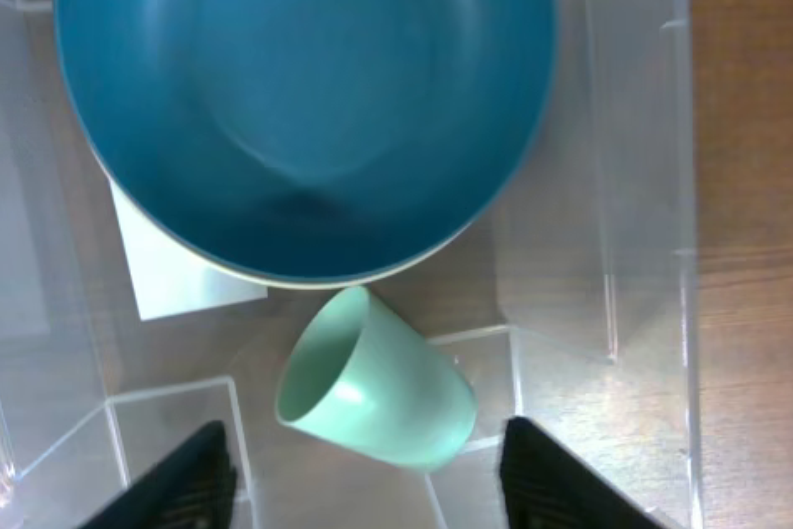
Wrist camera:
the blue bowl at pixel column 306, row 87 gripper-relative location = 3.4 cm left; 2.6 cm up; 22.3 cm forward.
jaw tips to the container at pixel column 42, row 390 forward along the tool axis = 16.4 cm.
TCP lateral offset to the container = 18.2 cm left.
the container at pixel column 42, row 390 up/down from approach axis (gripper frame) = 12.6 cm down.
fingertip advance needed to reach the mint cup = 13.9 cm.
